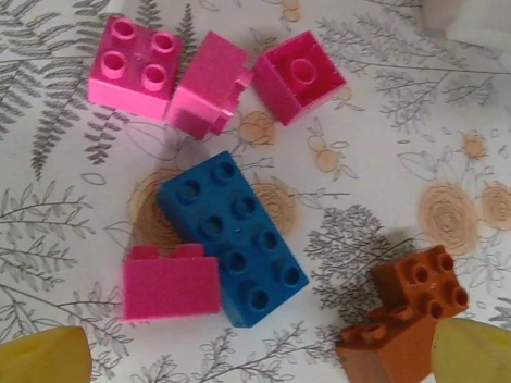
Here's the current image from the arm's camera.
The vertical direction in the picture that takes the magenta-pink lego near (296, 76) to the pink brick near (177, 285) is down.
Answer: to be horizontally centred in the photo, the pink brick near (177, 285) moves right.
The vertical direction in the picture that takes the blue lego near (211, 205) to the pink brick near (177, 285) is down.
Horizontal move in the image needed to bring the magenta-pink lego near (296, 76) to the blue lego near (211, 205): left.
